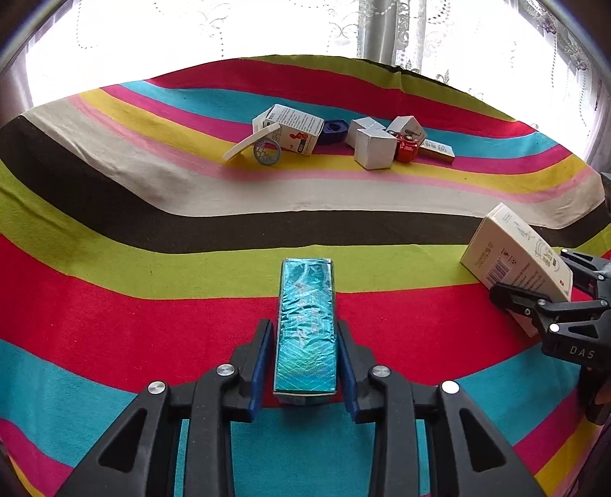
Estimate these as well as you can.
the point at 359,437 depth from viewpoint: 8.8 cm.
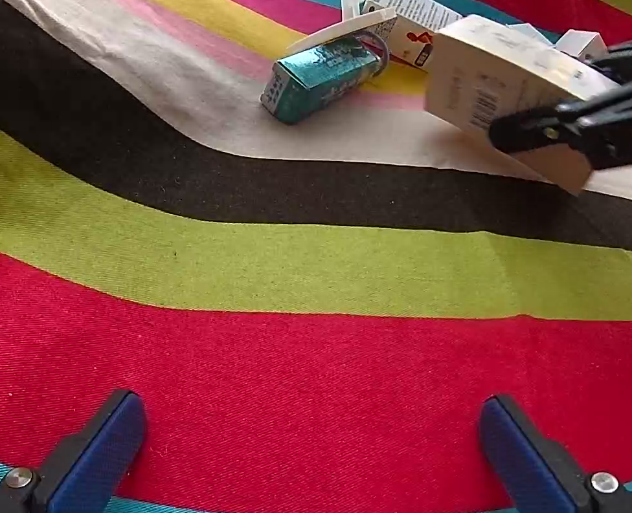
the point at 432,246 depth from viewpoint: 15.1 cm.
